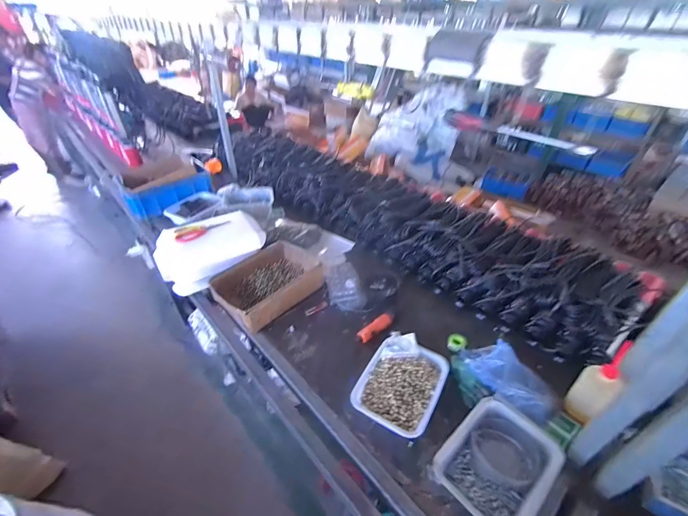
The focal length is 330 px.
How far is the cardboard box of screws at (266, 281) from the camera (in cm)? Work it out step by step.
Opposite edges: (227, 312), (311, 253)
True size ≈ 36.8 cm
Size in the image = √((311 − 227)² + (312 − 253)²) = 103 px
Distance = focal length × true size / size in the image = 330 × 36.8 / 103 = 117.9 cm
